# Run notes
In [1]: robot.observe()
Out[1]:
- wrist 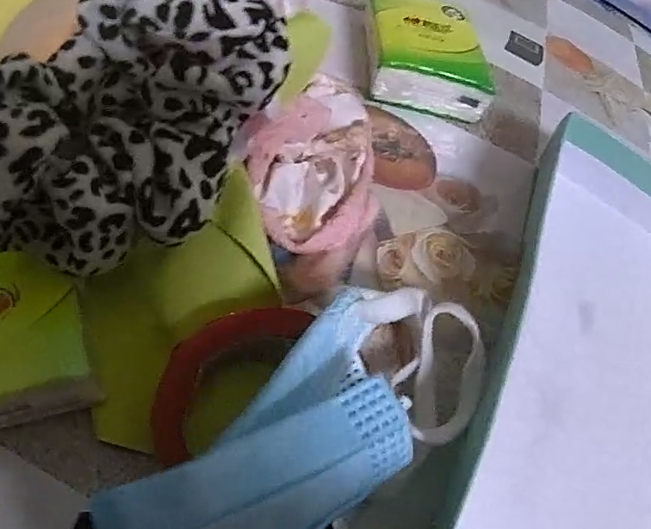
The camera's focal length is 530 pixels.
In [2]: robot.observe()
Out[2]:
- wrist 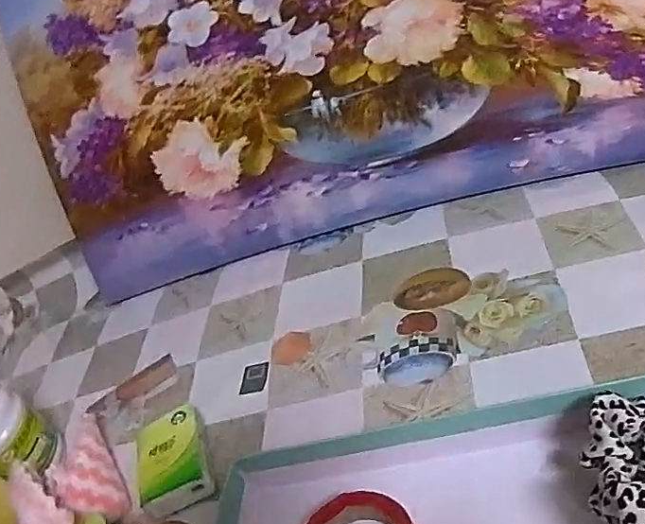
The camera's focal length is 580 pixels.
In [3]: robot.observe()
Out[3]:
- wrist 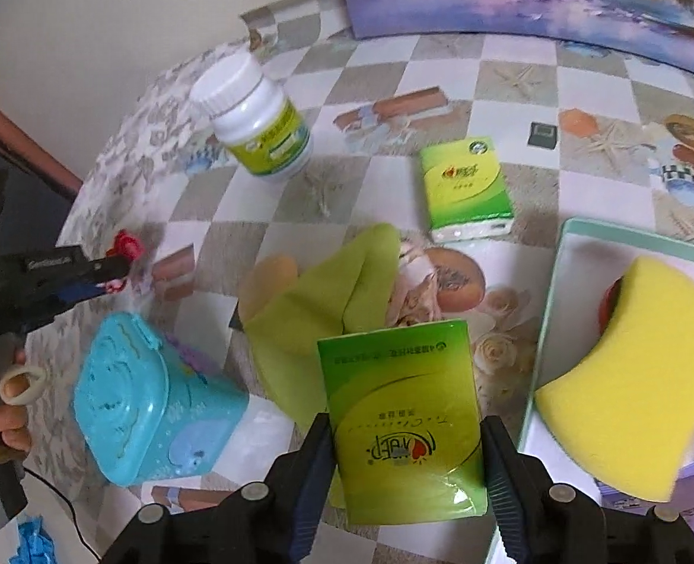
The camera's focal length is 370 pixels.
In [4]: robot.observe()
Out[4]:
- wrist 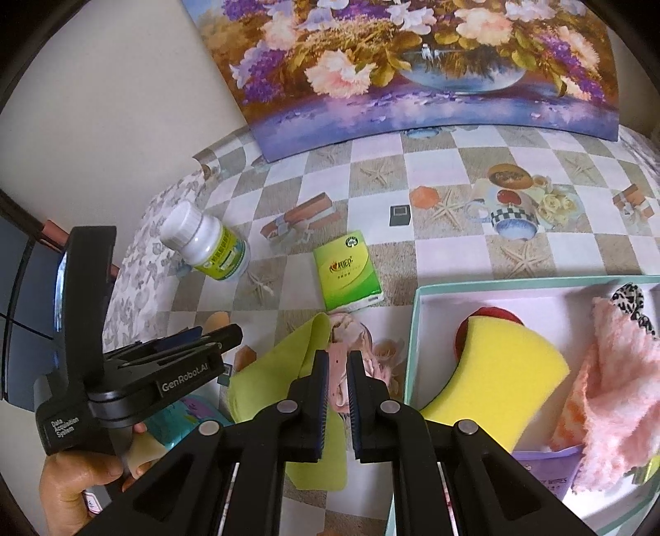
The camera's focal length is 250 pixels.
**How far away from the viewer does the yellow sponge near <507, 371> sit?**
4.5 inches.

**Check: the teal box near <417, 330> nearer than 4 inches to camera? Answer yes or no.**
No.

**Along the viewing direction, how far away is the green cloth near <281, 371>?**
7.2 inches.

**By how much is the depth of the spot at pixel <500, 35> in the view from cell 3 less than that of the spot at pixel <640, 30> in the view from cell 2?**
4.6 inches.

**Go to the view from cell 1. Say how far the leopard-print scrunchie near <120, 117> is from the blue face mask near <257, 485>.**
3.5 inches.

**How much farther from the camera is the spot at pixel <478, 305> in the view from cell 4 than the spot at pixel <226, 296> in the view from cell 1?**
1.2 inches.

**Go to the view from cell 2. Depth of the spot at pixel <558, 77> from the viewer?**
16.5 inches.

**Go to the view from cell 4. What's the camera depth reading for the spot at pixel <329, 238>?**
10.1 inches.

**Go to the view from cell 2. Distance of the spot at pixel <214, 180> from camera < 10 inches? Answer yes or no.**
No.

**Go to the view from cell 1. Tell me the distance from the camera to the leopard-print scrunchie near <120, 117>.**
4.6 inches.

